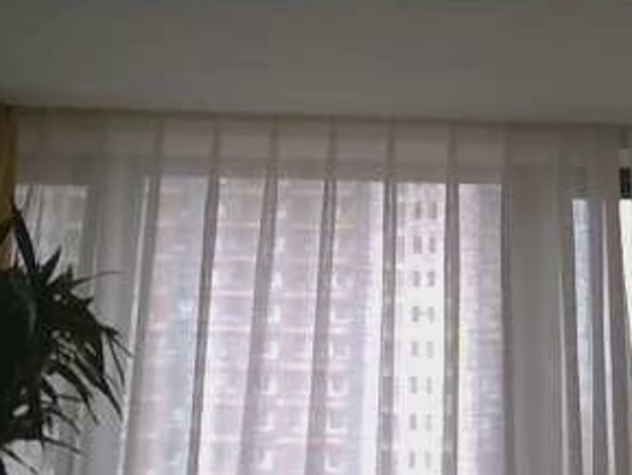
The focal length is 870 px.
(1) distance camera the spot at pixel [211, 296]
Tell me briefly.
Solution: Somewhere near 268 centimeters.
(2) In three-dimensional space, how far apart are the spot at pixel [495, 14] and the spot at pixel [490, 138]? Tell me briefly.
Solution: Close to 74 centimeters.
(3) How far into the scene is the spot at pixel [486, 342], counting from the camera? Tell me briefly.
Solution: Approximately 258 centimeters.
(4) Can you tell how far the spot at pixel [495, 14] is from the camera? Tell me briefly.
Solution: 206 centimeters or so.
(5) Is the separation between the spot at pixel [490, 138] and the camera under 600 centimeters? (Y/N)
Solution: Y
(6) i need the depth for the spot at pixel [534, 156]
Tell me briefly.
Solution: Estimated at 277 centimeters.
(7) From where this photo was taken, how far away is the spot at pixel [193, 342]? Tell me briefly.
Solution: Approximately 264 centimeters.
